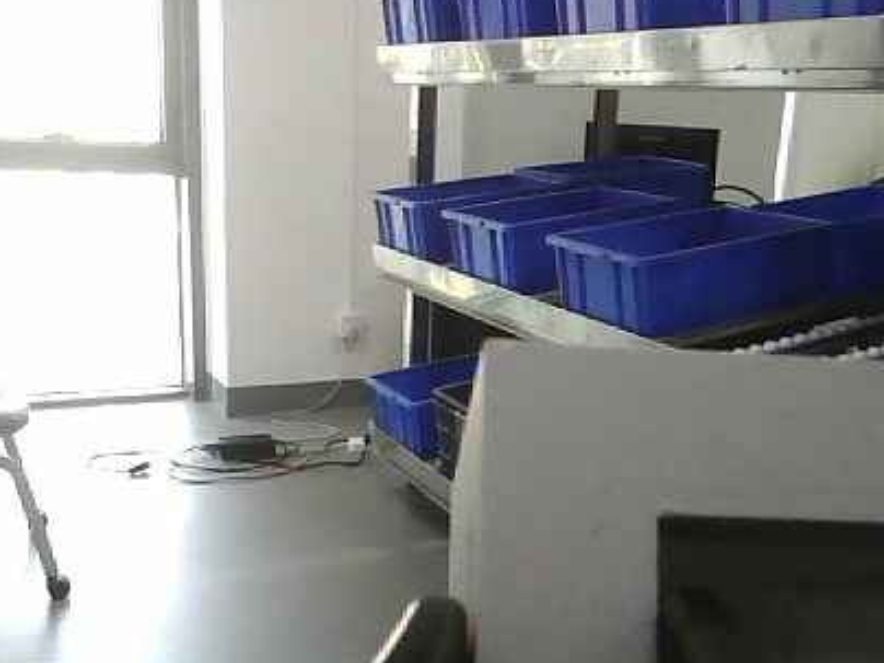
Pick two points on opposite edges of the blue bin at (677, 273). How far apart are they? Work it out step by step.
Real size ≈ 49.7 cm
Opposite edges: (563, 293), (814, 250)
Apparent size = √((814 - 563)² + (293 - 250)²) = 255 px
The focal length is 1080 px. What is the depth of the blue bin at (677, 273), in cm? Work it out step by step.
Depth = focal length × real size / apparent size = 1080 × 49.7 / 255 = 210.5 cm
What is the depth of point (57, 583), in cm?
253.7
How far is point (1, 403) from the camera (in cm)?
253.3
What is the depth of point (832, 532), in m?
0.12
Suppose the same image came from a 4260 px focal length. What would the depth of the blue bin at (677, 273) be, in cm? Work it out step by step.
Depth = focal length × real size / apparent size = 4260 × 49.7 / 255 = 830.3 cm
